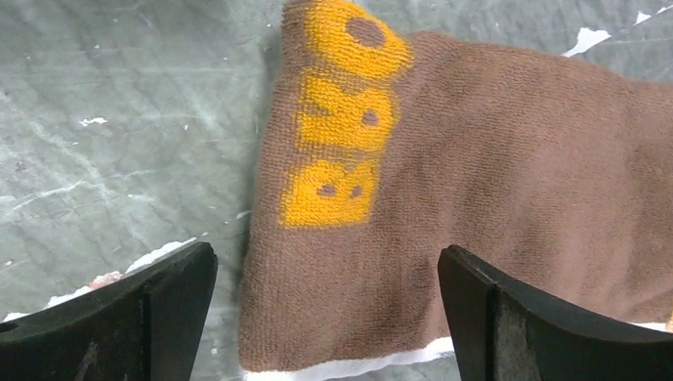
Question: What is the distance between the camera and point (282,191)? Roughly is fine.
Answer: 14 cm

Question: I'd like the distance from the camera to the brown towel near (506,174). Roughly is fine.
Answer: 17 cm

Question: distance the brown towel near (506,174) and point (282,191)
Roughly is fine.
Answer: 9 cm

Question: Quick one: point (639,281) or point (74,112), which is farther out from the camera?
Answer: point (639,281)

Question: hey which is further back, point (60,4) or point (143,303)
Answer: point (60,4)

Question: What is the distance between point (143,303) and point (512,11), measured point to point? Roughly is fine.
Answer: 18 cm

